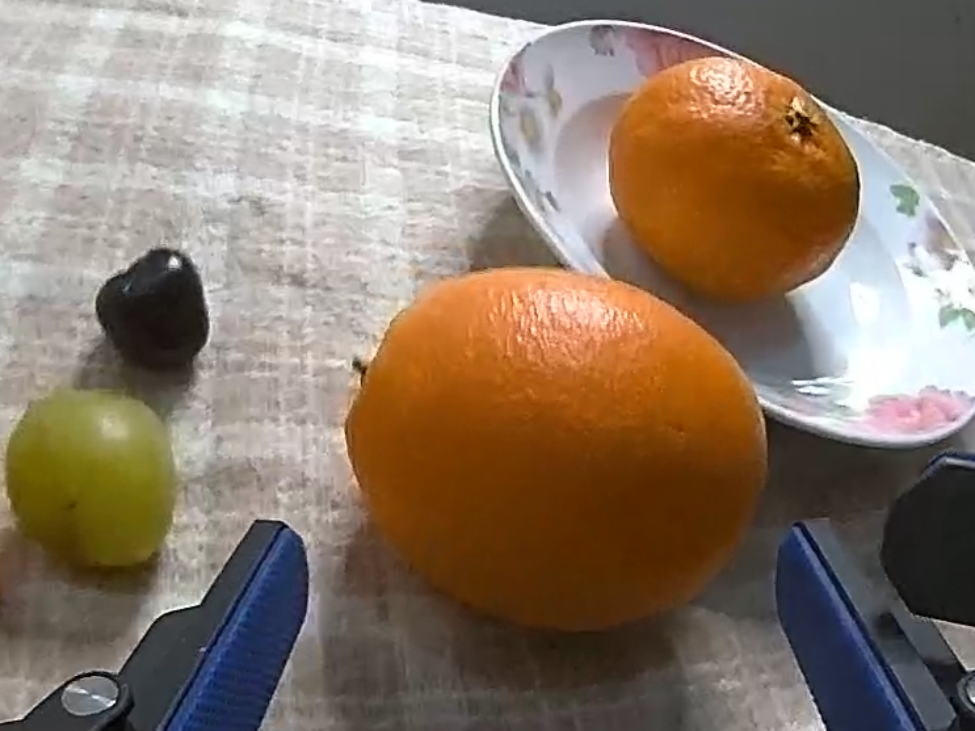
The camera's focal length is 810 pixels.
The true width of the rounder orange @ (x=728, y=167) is 7 centimetres.
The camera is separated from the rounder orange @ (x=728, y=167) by 20 centimetres.
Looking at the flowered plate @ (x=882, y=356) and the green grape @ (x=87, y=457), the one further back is the flowered plate.
